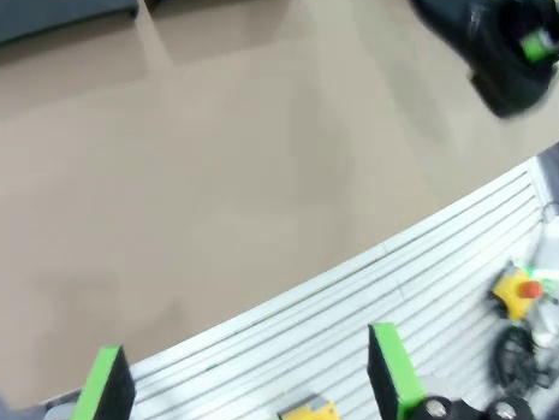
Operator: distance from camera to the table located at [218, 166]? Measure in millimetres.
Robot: 503 mm
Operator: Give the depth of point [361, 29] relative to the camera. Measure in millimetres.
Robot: 615 mm
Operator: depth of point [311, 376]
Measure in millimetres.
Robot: 656 mm
